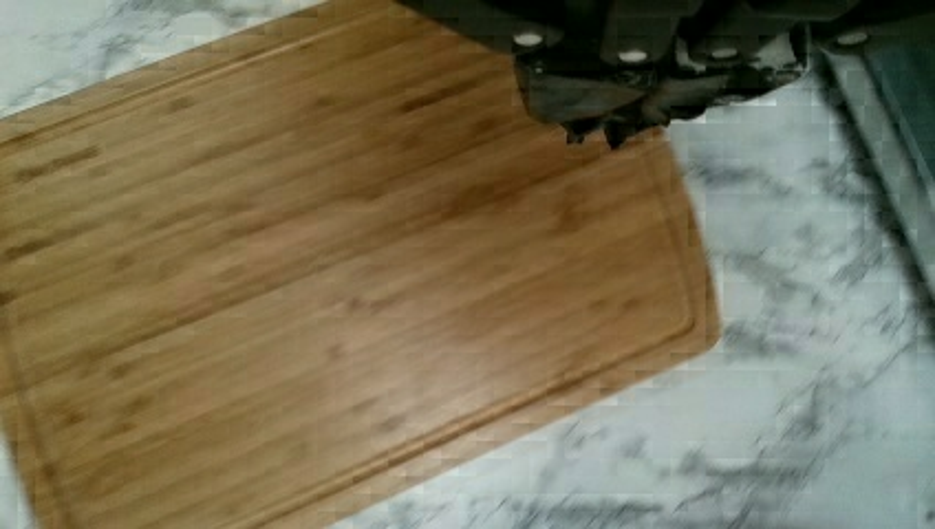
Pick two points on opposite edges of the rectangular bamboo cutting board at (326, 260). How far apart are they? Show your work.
Real size ≈ 29.7 cm
Endpoints: (244, 34), (407, 484)
Size in pixels = sqrt((407 - 244)^2 + (484 - 34)^2) = 479 px
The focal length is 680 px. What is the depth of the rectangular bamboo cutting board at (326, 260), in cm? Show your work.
Distance = focal length * real size / size in pixels = 680 * 29.7 / 479 = 42.2 cm
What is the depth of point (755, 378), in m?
0.437
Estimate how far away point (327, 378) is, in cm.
40.1
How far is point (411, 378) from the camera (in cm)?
40.5
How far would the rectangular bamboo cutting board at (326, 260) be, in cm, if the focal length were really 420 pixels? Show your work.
Distance = focal length * real size / size in pixels = 420 * 29.7 / 479 = 26.0 cm
